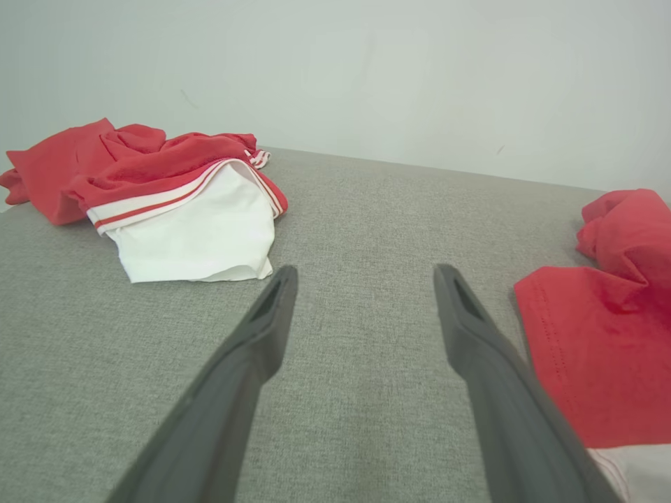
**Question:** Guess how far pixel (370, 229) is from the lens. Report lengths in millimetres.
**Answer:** 302 mm

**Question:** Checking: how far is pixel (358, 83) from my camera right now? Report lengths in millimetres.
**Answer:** 599 mm

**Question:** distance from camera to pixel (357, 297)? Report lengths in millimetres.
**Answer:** 237 mm

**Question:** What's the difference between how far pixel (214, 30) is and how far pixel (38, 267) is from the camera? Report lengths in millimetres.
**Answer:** 330 mm

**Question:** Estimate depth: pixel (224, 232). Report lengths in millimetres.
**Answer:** 263 mm

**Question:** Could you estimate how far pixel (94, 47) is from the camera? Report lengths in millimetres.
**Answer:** 614 mm

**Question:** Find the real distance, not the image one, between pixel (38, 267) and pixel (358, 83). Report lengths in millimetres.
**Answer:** 530 mm

